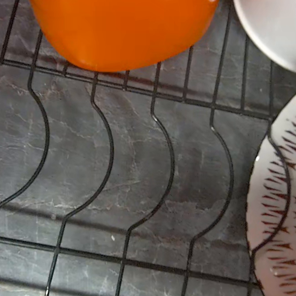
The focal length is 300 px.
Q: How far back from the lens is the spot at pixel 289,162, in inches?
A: Approximately 7.2 in
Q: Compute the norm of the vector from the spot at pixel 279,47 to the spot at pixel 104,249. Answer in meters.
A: Approximately 0.154 m
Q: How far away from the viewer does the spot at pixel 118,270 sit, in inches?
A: Approximately 7.2 in
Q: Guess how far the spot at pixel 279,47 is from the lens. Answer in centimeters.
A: Approximately 18.2 cm
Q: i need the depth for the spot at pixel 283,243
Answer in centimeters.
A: Approximately 17.6 cm
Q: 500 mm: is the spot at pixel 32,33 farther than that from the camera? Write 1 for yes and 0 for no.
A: 0
